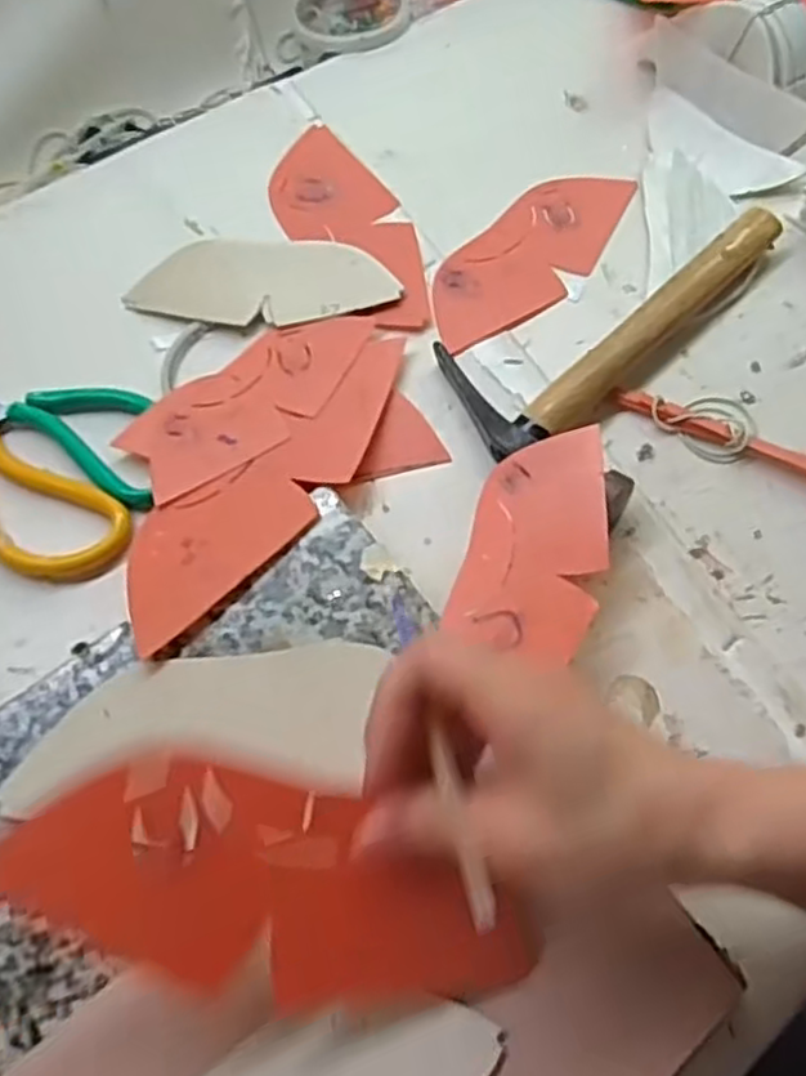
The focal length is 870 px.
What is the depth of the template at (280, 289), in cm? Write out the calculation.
Opposite edges: (130, 287), (402, 294)
Real size ≈ 16.2 cm
Size in pixels = √((402 − 130)² + (294 − 287)²) = 272 px
Distance from the camera = focal length × real size / size in pixels = 870 × 16.2 / 272 = 51.8 cm
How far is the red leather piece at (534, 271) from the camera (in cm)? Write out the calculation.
Opposite edges: (442, 344), (635, 183)
Real size ≈ 15.7 cm
Size in pixels = √((635 − 442)² + (344 − 183)²) = 251 px
Distance from the camera = focal length × real size / size in pixels = 870 × 15.7 / 251 = 54.4 cm
